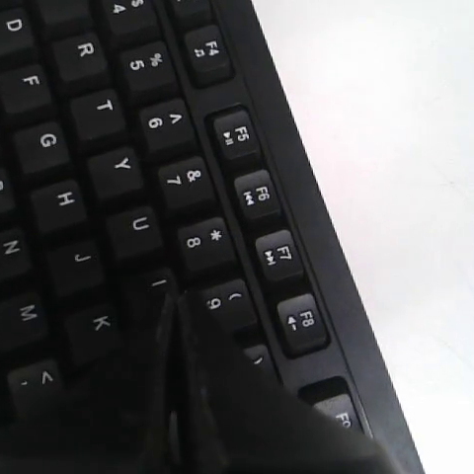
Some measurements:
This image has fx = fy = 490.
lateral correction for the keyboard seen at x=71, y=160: Left
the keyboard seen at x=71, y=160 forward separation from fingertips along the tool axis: 4.3 cm
